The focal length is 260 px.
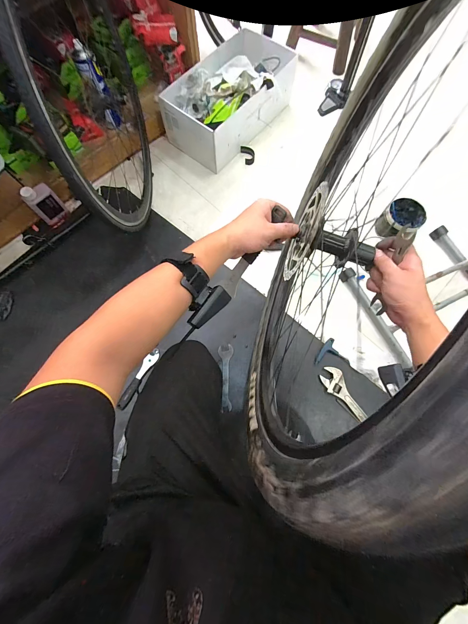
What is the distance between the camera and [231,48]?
43.00 inches

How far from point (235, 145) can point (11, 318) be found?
1051 mm

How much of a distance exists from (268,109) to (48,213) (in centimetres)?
95.3

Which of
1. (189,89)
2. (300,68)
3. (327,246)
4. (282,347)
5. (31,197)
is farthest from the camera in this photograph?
(300,68)

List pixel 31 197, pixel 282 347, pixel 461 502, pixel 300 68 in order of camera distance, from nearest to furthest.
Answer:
pixel 461 502 → pixel 282 347 → pixel 31 197 → pixel 300 68

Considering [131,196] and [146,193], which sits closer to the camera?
[131,196]

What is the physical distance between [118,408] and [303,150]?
1.223 metres

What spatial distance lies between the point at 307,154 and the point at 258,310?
0.752 m

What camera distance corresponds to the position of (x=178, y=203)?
1033 mm

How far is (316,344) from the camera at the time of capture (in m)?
0.833

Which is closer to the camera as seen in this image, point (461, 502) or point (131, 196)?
point (461, 502)

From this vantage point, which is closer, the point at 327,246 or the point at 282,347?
the point at 327,246

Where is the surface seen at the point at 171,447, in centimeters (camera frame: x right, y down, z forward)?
(-11.3, 24.6, 47.6)

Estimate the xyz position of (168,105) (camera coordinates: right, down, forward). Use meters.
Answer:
(-0.242, -0.763, 0.967)

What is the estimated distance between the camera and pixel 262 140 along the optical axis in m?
1.112

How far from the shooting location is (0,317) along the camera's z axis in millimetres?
879

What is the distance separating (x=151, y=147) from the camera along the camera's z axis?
3.651ft

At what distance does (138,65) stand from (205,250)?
4.034 feet

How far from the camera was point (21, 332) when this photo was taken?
36.77 inches

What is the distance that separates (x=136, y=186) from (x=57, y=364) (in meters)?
0.930

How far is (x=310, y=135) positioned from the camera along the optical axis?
3.641 feet

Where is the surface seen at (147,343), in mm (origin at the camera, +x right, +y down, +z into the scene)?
(-100, 37, 303)

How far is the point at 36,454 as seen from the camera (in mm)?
169
